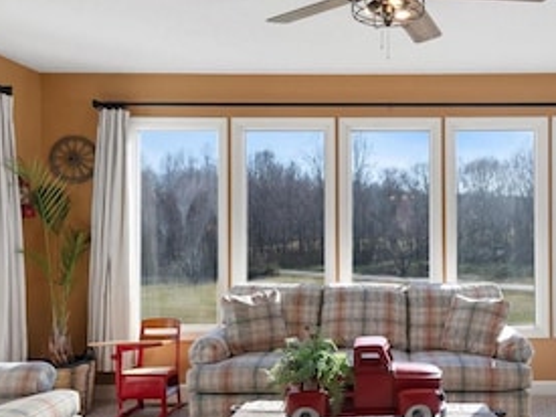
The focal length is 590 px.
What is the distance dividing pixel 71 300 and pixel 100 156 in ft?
3.94

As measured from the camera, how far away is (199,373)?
12.0ft

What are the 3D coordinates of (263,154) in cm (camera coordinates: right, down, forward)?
(-8, -44, 499)

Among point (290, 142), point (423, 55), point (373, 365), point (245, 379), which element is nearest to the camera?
point (373, 365)

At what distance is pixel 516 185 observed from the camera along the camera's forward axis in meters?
4.61

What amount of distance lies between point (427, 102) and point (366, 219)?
109cm

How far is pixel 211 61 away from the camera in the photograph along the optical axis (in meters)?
4.70

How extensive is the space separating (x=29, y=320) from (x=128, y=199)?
124 centimetres

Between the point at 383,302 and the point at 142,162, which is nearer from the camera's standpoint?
the point at 383,302

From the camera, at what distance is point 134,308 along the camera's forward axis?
196 inches

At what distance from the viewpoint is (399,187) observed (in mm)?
4796

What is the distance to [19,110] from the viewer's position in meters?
5.06

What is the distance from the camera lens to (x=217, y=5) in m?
3.53

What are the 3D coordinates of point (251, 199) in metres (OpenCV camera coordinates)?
(-0.18, -0.07, 5.00)

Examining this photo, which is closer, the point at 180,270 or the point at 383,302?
the point at 383,302

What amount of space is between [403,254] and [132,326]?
2245 millimetres

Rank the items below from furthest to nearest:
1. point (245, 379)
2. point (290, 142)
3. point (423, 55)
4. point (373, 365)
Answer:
point (290, 142)
point (423, 55)
point (245, 379)
point (373, 365)

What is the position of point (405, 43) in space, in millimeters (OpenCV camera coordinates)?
(902, -1142, 4016)

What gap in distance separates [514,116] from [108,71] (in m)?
3.33

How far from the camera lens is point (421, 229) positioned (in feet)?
15.6

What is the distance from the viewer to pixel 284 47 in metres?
4.21

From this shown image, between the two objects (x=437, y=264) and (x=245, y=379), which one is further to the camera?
(x=437, y=264)

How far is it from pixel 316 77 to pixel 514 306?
8.25ft
